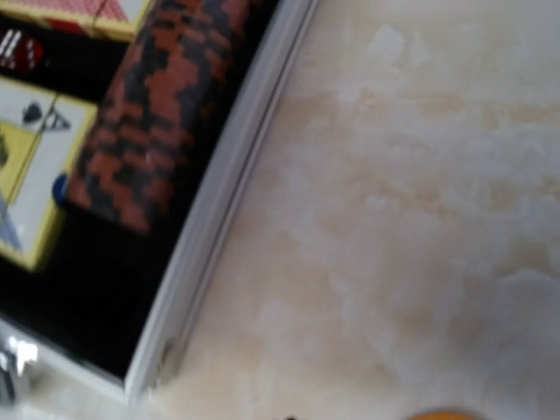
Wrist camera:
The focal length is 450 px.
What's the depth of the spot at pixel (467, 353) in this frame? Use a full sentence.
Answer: The spot at pixel (467, 353) sits 14.3 cm from the camera.
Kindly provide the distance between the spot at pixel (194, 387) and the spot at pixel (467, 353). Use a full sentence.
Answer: The vector from the spot at pixel (194, 387) to the spot at pixel (467, 353) has a length of 9.8 cm.
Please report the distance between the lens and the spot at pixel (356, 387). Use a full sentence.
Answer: In this image, the depth of the spot at pixel (356, 387) is roughly 14.7 cm.
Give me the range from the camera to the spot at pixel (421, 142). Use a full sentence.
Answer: The spot at pixel (421, 142) has a depth from the camera of 16.0 cm.
